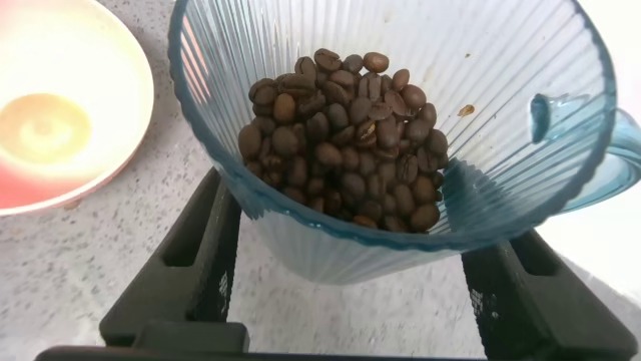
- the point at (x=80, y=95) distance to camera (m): 0.242
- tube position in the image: not in the image
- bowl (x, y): (x=61, y=110)
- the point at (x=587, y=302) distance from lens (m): 0.072
